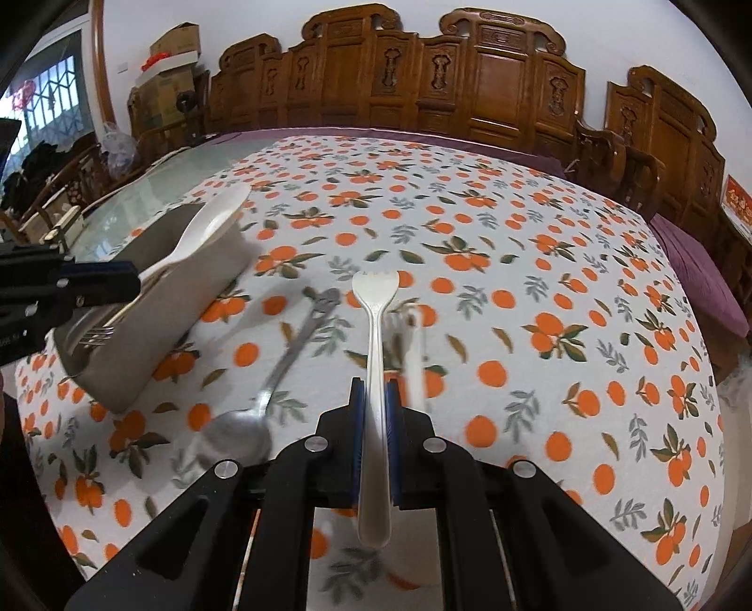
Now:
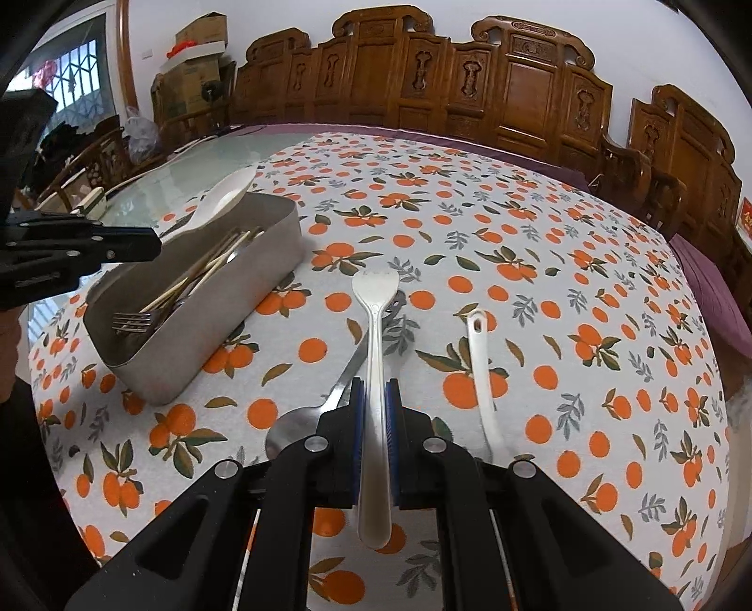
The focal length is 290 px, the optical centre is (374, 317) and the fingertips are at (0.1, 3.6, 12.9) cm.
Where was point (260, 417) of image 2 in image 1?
[197, 420]
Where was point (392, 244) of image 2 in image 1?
[335, 243]
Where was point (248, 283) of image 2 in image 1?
[191, 292]
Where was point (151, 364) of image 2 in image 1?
[111, 374]
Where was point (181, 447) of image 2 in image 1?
[134, 450]
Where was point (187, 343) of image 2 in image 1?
[140, 352]
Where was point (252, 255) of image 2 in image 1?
[197, 266]
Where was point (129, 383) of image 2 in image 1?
[94, 393]
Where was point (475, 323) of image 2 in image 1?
[409, 319]
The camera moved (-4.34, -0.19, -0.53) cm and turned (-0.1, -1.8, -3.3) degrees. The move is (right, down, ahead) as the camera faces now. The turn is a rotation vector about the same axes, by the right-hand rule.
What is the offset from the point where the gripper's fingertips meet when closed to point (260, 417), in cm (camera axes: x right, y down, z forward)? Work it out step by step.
Match in image 1: (197, 420)
Lens distortion: too large to triangulate
Estimated depth ≈ 16.6 cm
Right of the camera ≈ -7.2 cm
Down from the camera ≈ 6.3 cm
Offset = (right, down, depth) - fingertips = (-7.2, 6.3, 16.6) - (0.1, 3.6, 12.9) = (-7.3, 2.7, 3.7) cm
Between the fingers? no
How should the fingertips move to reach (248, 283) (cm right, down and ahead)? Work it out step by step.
Match in image 1: (191, 292)
Lens distortion: too large to triangulate
Estimated depth ≈ 21.0 cm
Right of the camera ≈ -9.8 cm
Down from the camera ≈ -2.7 cm
Offset = (right, down, depth) - fingertips = (-9.8, -2.7, 21.0) - (0.1, 3.6, 12.9) = (-9.9, -6.3, 8.1) cm
Between the fingers? no
